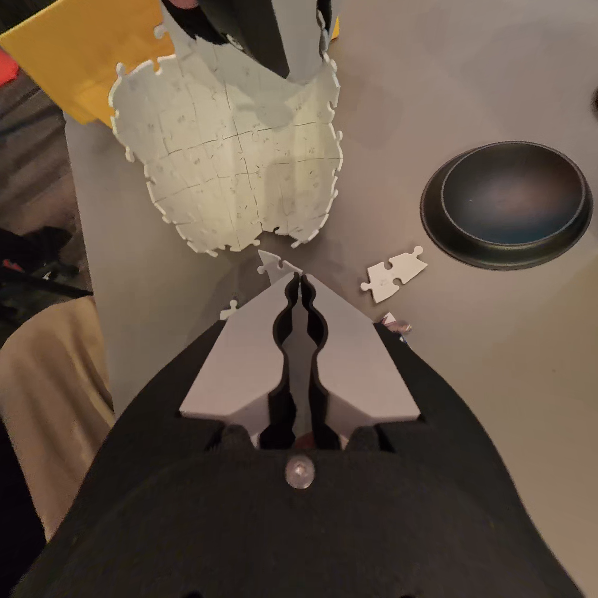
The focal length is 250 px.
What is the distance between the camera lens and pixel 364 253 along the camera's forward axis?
180 millimetres

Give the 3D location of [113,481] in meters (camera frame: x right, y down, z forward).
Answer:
(-0.038, 0.037, 0.051)

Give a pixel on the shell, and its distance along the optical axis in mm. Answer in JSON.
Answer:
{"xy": [239, 162], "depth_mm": 189}

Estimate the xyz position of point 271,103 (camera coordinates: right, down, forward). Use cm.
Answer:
(-1.9, -13.3, 17.1)

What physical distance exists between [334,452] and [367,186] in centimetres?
19.0

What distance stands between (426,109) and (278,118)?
11.8cm

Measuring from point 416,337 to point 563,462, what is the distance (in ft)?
0.285

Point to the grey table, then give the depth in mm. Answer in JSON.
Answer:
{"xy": [420, 97], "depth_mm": 201}

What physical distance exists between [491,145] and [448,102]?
6.1 cm

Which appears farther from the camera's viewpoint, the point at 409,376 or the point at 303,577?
the point at 409,376

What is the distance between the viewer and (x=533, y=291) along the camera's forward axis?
0.146 meters

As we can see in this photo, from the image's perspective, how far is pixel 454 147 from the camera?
18.2 centimetres

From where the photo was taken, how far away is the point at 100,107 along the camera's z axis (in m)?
0.264

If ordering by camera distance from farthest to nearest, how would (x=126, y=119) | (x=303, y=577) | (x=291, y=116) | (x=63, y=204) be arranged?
(x=63, y=204), (x=291, y=116), (x=126, y=119), (x=303, y=577)

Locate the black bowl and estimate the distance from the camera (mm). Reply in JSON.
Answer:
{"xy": [508, 204], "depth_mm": 151}

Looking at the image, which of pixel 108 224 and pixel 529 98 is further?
pixel 108 224

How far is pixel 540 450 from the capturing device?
0.127 meters

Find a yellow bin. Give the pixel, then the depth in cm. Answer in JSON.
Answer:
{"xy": [64, 58], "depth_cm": 22.0}

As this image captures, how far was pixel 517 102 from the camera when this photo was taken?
17.8 centimetres

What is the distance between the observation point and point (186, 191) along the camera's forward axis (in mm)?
173

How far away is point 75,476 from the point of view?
0.196 m
